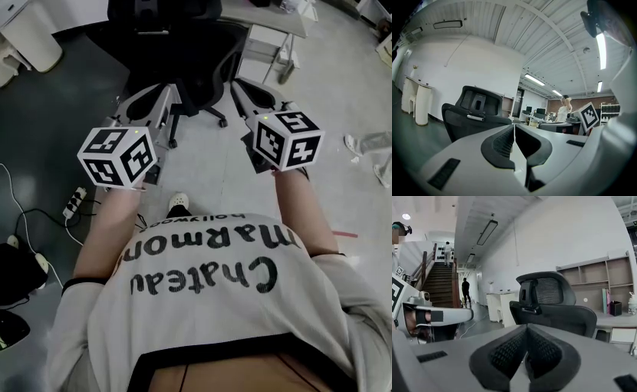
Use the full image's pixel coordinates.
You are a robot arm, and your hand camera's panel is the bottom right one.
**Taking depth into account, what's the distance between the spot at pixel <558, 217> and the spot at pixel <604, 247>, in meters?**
0.851 m.

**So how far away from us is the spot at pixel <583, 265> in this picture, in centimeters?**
91.3 cm.

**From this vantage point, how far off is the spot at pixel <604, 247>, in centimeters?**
68.1 cm.

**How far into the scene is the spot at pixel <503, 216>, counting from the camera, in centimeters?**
181.3 cm.

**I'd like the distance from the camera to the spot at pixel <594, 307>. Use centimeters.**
89.8 cm.

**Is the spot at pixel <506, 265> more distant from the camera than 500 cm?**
No.

